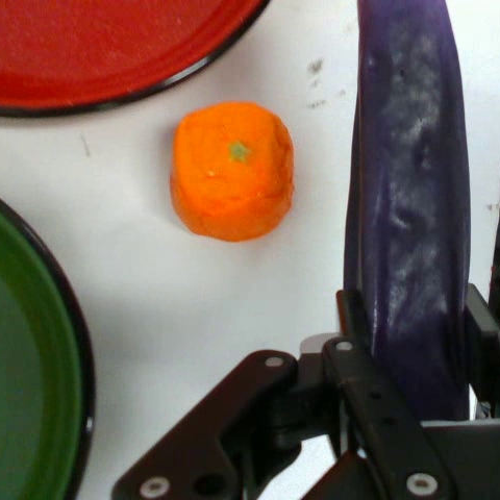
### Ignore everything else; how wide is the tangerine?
52 millimeters

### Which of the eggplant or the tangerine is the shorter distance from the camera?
the eggplant

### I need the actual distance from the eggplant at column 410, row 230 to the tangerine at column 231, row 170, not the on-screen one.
103 millimeters

